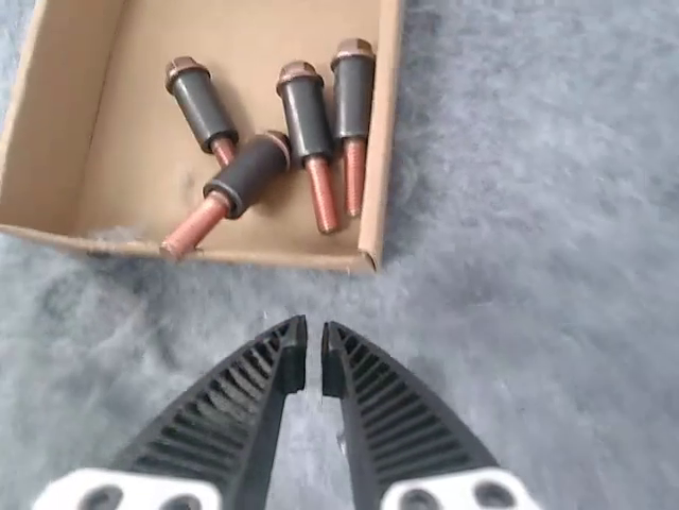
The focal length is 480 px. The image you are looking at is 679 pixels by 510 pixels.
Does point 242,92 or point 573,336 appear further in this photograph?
point 242,92

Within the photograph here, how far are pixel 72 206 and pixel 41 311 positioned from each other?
0.172 ft

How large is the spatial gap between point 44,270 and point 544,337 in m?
0.23

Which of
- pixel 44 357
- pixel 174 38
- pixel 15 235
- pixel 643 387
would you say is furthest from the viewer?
pixel 174 38

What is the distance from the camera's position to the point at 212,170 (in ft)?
0.74

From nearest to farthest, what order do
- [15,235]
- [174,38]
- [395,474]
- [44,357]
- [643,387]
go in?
[395,474]
[643,387]
[15,235]
[44,357]
[174,38]

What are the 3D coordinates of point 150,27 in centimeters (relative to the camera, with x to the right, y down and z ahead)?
(-10.5, -12.0, 25.1)

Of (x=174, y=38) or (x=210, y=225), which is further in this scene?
(x=174, y=38)

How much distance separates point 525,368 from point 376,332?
0.06 m

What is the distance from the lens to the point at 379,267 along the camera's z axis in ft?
0.64

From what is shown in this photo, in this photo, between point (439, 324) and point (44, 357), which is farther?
point (44, 357)

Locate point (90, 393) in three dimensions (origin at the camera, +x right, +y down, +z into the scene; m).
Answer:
(-0.116, 0.062, 0.215)

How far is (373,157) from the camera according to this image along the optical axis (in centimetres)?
17.5

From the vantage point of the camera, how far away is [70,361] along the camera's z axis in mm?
220

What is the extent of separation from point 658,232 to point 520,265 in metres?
0.05

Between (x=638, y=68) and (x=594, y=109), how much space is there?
0.03m

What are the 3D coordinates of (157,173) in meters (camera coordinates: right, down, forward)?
(-0.093, -0.040, 0.233)

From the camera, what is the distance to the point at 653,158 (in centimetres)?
18.5

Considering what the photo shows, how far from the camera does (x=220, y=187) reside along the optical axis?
18.8cm

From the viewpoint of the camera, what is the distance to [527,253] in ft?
0.62

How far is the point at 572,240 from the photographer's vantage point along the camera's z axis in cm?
18.6

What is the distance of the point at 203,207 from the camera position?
0.604 ft

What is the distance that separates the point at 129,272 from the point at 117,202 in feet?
0.12
